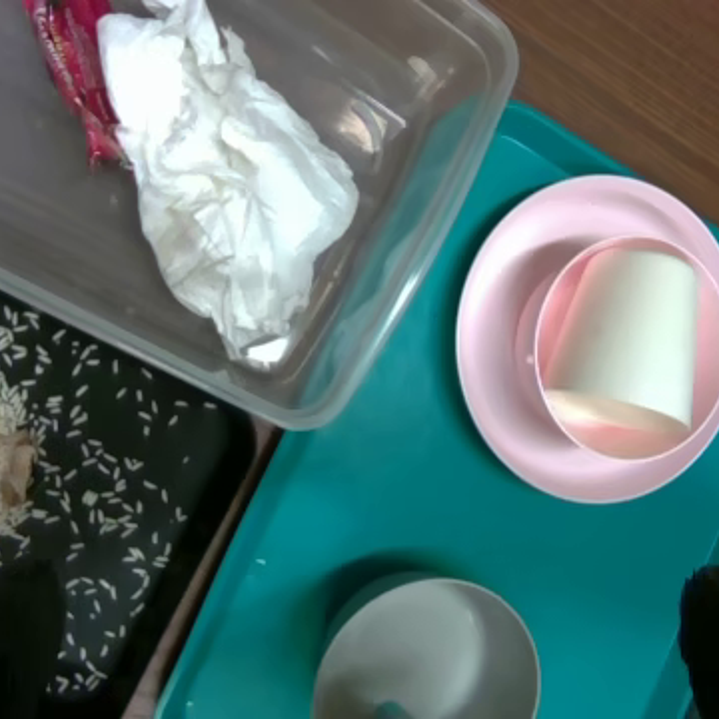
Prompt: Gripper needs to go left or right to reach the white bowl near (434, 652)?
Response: Right.

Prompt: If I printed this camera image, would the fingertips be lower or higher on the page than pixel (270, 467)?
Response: Lower.

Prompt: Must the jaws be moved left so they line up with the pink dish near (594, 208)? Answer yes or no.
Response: No.

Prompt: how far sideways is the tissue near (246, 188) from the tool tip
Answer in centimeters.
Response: Left 5.9 cm.

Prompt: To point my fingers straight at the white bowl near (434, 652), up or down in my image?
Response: Down.

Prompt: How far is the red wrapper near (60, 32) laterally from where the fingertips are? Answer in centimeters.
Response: Left 13.4 cm.

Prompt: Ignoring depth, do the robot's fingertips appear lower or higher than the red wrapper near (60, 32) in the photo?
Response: Lower.

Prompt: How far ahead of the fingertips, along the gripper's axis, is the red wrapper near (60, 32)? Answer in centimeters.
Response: 23.7 cm.

